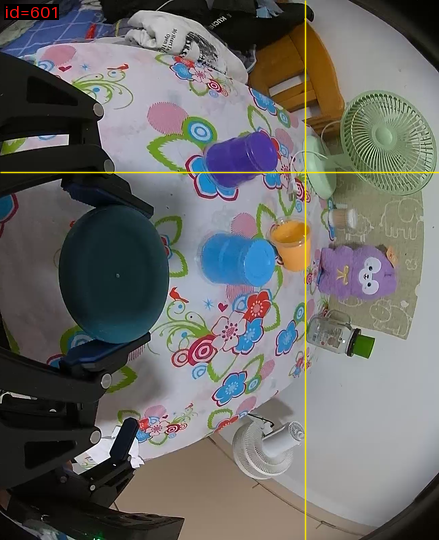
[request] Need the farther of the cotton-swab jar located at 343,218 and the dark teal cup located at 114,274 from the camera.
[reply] I think the cotton-swab jar.
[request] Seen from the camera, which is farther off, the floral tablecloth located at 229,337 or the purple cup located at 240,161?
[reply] The floral tablecloth is more distant.
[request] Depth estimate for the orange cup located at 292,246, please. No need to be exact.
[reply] It's roughly 296 millimeters from the lens.
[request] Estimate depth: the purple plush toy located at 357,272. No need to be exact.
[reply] Its depth is about 393 millimeters.
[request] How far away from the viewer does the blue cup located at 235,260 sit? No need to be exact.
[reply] It's 218 millimeters away.
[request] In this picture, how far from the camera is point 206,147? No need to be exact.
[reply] It's roughly 254 millimeters from the lens.
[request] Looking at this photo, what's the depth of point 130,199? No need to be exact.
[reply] Point 130,199 sits about 85 millimeters away.
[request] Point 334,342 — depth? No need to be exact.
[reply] About 407 millimeters from the camera.
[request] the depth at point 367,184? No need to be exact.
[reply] Around 397 millimeters.
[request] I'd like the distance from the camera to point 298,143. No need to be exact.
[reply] Point 298,143 sits about 373 millimeters away.
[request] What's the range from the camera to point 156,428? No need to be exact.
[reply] Estimated at 268 millimeters.
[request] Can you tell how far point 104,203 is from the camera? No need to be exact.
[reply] The camera is 80 millimeters from point 104,203.
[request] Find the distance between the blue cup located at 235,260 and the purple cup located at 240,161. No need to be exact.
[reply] Somewhere around 117 millimeters.
